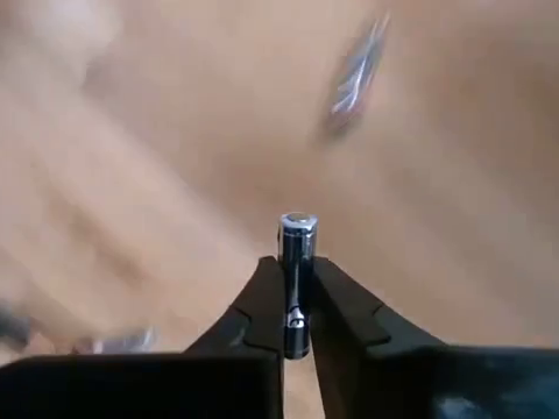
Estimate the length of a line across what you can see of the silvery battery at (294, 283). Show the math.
Physical size ≈ 3.7 cm
Edge pixels: (290, 359), (299, 213)
Apparent size = √((299 − 290)² + (359 − 213)²) = 146 px
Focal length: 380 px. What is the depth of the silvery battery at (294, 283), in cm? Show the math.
Depth = focal length × physical size / apparent size = 380 × 3.7 / 146 = 9.6 cm
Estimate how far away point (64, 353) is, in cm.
20.5
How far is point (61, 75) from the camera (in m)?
0.185
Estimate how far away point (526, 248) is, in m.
0.199
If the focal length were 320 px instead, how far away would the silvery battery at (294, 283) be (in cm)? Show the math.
Depth = focal length × physical size / apparent size = 320 × 3.7 / 146 = 8.1 cm
